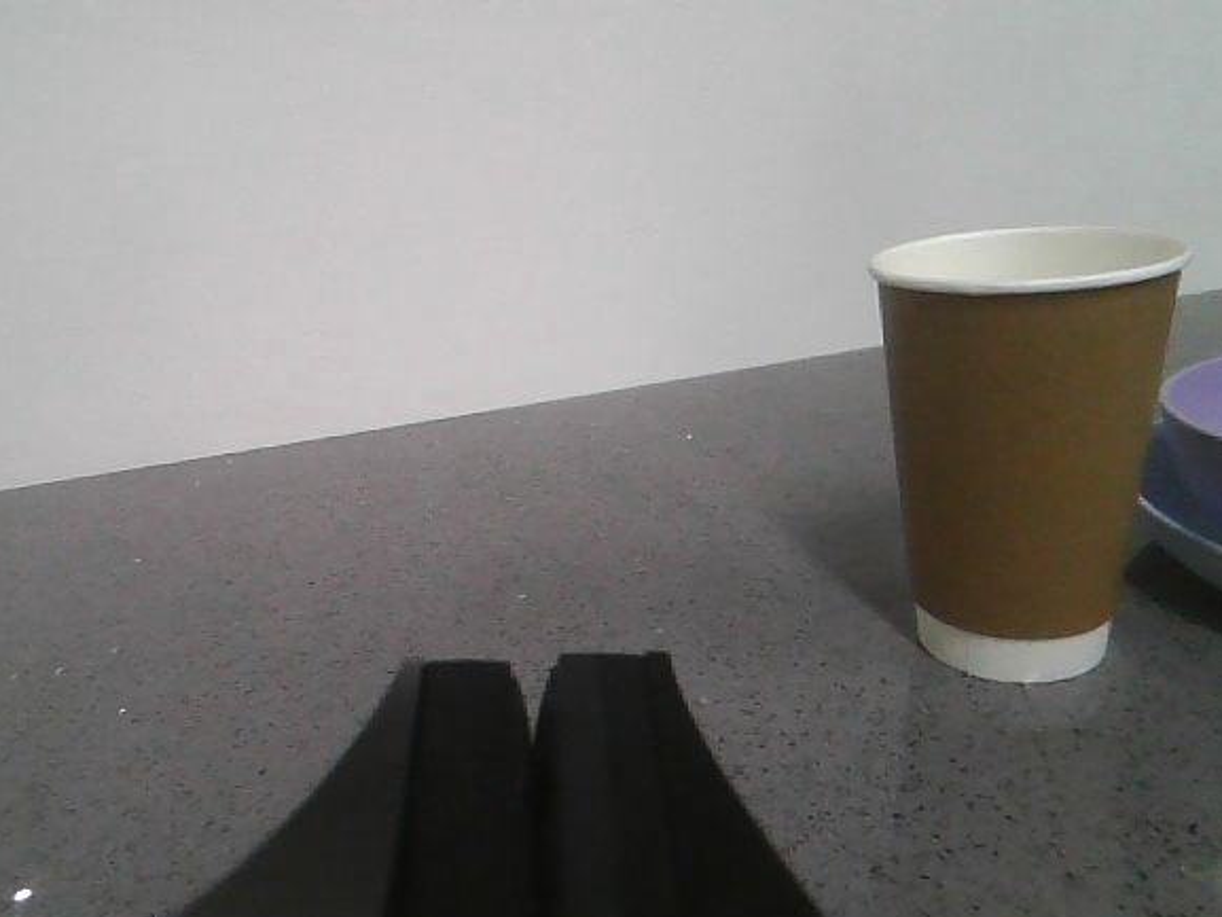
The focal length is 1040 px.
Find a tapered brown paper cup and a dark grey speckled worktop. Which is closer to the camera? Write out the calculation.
Tapered brown paper cup: pixel (1026, 456), depth: about 30.1 cm
Dark grey speckled worktop: pixel (198, 594), depth: about 46.0 cm
Compare the depths: 30.1 < 46.0
Answer: tapered brown paper cup
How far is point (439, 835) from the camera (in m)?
0.084
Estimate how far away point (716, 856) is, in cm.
8.2
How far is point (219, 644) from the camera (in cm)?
41.3
